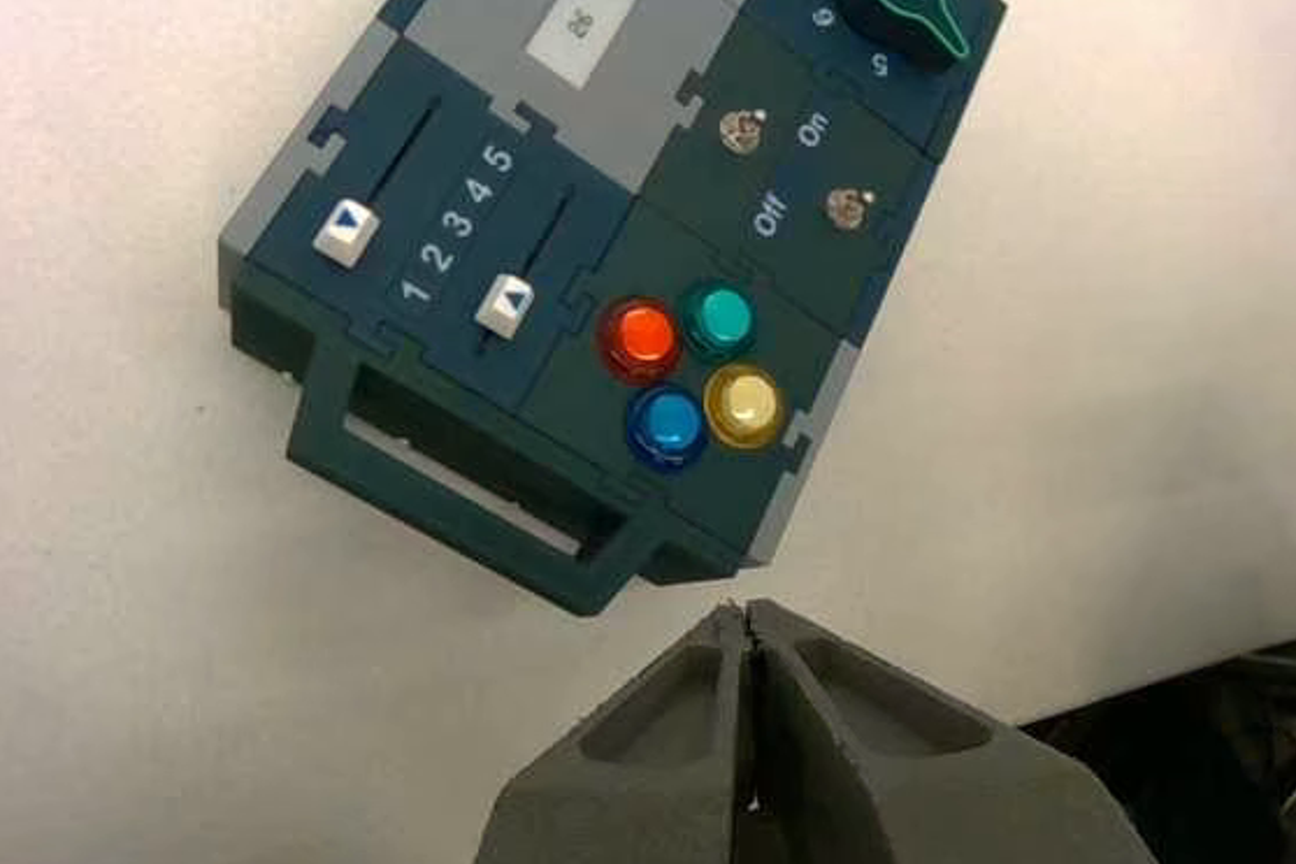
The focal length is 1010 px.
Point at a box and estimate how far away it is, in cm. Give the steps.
Pixel: (605, 254)
Endpoints: (332, 74), (880, 310)
Size in pixels = sqrt((880 - 332)**2 + (310 - 74)**2) = 597 px
Real size ~ 22.9 cm
Distance = focal length * real size / size in pixels = 1010 * 22.9 / 597 = 38.7 cm
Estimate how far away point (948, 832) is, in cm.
7.6
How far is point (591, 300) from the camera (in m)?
0.37
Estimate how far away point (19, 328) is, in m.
0.37
